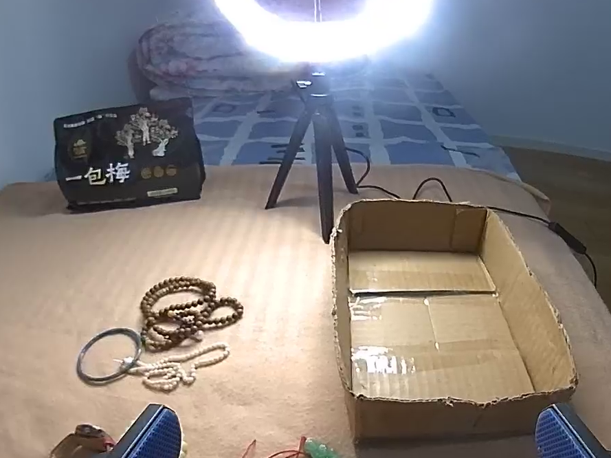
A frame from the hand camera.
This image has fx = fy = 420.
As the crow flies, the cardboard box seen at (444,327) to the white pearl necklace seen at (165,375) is 10.1 inches.
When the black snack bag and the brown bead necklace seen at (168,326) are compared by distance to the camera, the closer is the brown bead necklace.
